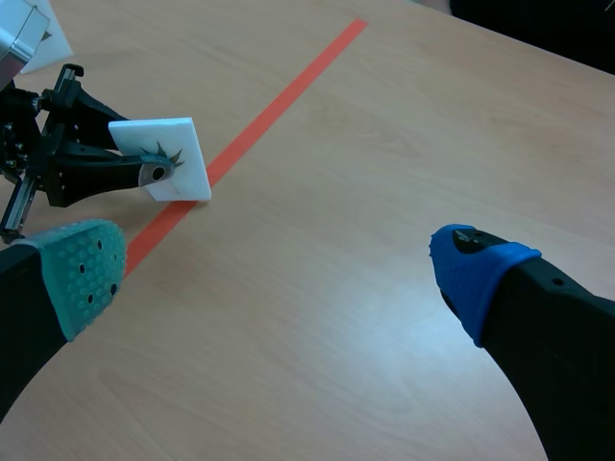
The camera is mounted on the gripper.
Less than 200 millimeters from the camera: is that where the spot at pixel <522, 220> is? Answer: No.
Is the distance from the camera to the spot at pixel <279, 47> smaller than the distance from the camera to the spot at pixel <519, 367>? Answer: No.
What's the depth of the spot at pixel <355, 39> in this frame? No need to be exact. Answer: About 514 millimeters.
